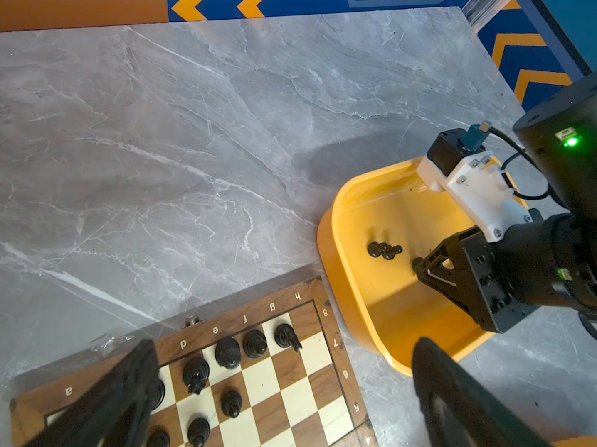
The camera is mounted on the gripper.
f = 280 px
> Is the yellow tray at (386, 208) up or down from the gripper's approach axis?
To aim directly at the yellow tray at (386, 208), the end effector must shift, in its own frame, down.
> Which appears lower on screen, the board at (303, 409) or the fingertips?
The board at (303, 409) is lower in the image.
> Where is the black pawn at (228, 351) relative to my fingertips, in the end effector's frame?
The TCP reaches the black pawn at (228, 351) after a tool-frame translation of 4.4 centimeters to the left, 11.3 centimeters down and 8.4 centimeters forward.
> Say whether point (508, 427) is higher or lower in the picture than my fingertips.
Point (508, 427) is lower in the picture.
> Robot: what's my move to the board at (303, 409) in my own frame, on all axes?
I can touch the board with my fingertips by moving 1.6 centimeters to the right, 16.4 centimeters down and 7.1 centimeters forward.
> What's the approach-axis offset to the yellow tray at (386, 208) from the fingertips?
In the gripper's forward direction, the gap from the tips to the yellow tray measures 23.1 centimeters.
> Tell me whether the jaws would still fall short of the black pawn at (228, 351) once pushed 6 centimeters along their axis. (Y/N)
Y
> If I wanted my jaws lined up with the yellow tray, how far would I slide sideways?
With respect to the gripper tips, the lateral displacement of the yellow tray is 12.3 centimeters to the right.
